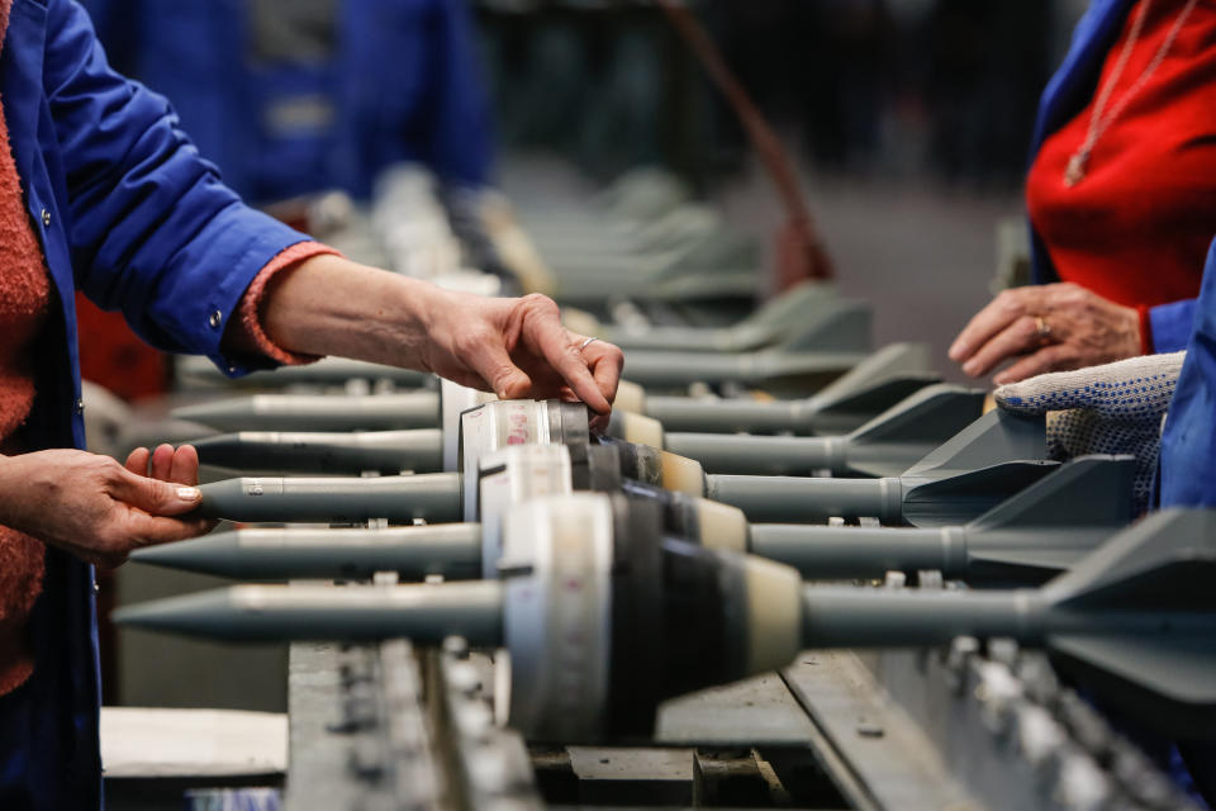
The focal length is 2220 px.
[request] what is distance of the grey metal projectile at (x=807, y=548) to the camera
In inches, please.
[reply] 51.5
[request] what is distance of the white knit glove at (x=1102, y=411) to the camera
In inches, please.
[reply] 56.6
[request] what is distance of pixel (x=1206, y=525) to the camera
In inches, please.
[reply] 47.8
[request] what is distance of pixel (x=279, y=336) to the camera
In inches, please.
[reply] 62.0
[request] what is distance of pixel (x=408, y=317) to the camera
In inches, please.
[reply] 60.9
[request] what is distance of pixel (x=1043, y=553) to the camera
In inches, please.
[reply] 52.7
